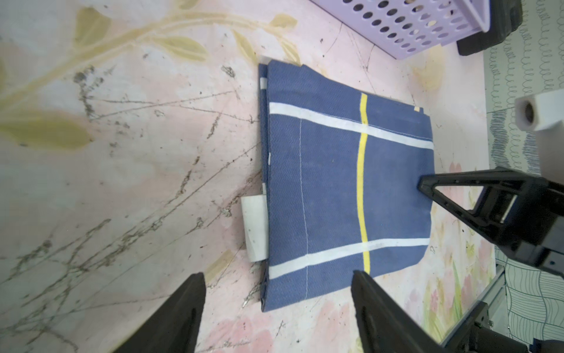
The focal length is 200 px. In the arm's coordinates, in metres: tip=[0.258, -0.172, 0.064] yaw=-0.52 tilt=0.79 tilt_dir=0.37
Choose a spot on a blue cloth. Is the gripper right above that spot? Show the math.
Blue cloth: pixel (312, 152)
Where the gripper would land: (241, 257)
Error right in the picture: about 0.054 m
Error up in the picture: about 0.072 m
Picture right, in the arm's axes = (cos(yaw), sin(yaw)) = (cos(-0.52), sin(-0.52)) = (0.868, -0.497)
Picture up, in the arm's axes = (-sin(yaw), cos(yaw)) = (0.497, 0.868)
Move = error right * picture right + error up * picture up = 0.054 * (0.868, -0.497) + 0.072 * (0.497, 0.868) = (0.083, 0.036) m
Goal = tip + move = (0.258, -0.172) + (0.083, 0.036) = (0.341, -0.136) m
Distance to move = sqrt(0.083^2 + 0.036^2) = 0.090 m
Lined up (within 0.02 m)? 0.090 >= 0.02, so no
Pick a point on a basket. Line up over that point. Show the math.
Basket: pixel (408, 26)
Where the gripper would land: (241, 257)
Error right in the picture: about 0.155 m
Error up in the picture: about 0.199 m
Picture right, in the arm's axes = (cos(yaw), sin(yaw)) = (cos(-0.52), sin(-0.52)) = (0.868, -0.497)
Picture up, in the arm's axes = (-sin(yaw), cos(yaw)) = (0.497, 0.868)
Move = error right * picture right + error up * picture up = 0.155 * (0.868, -0.497) + 0.199 * (0.497, 0.868) = (0.233, 0.096) m
Goal = tip + move = (0.258, -0.172) + (0.233, 0.096) = (0.491, -0.076) m
Distance to move = sqrt(0.233^2 + 0.096^2) = 0.252 m
Lined up to begin with (within 0.02 m)? 0.252 >= 0.02, so no
